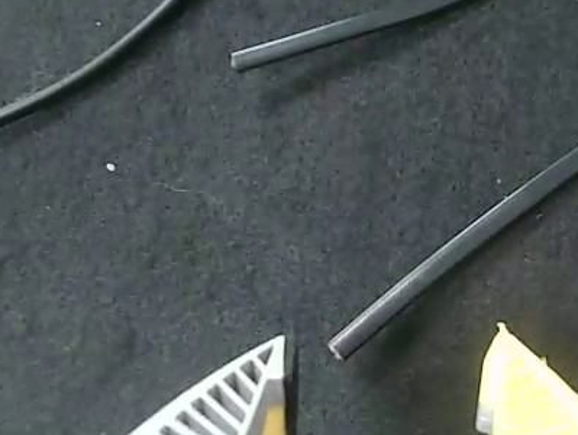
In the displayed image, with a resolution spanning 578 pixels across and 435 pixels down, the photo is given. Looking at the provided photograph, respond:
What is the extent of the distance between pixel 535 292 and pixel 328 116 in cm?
6.2

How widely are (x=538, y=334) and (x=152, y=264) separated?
0.09m

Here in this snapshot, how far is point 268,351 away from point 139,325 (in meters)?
0.05

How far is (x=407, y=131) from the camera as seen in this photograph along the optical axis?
0.15 metres

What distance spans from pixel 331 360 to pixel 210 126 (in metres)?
0.07

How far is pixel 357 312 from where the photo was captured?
0.475 ft

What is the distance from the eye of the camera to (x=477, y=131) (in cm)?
14.8

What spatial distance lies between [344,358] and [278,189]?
0.04m

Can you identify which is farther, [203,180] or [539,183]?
[203,180]

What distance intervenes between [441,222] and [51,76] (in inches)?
4.41

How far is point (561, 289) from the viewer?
5.28 inches

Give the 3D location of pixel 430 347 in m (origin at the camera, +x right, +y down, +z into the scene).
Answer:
(0.030, 0.028, 0.139)

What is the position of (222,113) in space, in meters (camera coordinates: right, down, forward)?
(-0.016, -0.026, 0.167)

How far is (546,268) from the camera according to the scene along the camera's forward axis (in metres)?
0.14

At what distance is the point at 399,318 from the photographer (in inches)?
5.59

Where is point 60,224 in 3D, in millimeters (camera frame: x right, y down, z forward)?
(-58, 2, 172)

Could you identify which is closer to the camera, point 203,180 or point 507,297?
point 507,297

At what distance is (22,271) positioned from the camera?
0.562ft

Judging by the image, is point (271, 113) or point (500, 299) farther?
point (271, 113)

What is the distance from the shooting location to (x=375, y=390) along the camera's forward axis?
14.0 centimetres

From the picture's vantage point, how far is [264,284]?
0.500 feet
